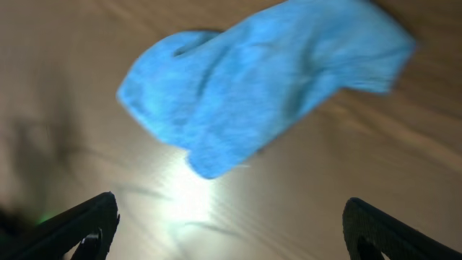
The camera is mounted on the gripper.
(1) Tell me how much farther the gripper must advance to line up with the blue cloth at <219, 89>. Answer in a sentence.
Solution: Depth-wise, along the approach, the blue cloth at <219, 89> lies in front of the fingers by 191 millimetres.
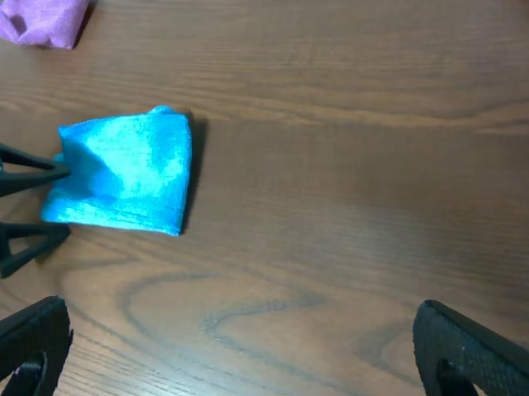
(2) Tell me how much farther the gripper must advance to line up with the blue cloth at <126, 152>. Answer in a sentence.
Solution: Depth-wise, along the approach, the blue cloth at <126, 152> lies in front of the fingers by 302 millimetres.
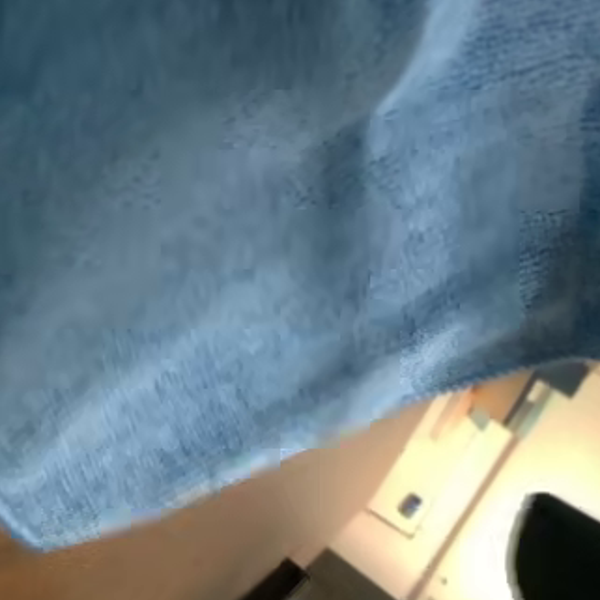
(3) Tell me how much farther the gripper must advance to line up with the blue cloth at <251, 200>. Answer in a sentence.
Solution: Depth-wise, along the approach, the blue cloth at <251, 200> lies in front of the fingers by 23 millimetres.
